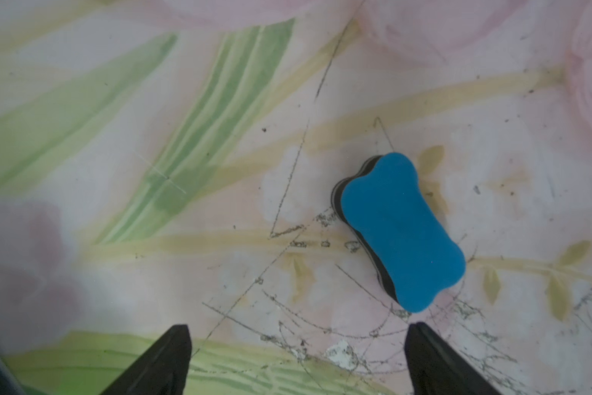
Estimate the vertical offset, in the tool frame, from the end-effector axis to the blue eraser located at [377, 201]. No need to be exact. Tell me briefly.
Around 0.03 m up, I think.
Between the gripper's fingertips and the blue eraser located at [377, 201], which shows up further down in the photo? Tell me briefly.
In the photo, the gripper's fingertips appear further down.
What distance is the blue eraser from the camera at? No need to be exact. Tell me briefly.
0.12 m, roughly.
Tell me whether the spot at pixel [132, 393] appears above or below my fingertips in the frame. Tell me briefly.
The spot at pixel [132, 393] appears below the fingertips in the frame.
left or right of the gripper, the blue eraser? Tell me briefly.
Confirmed: right.
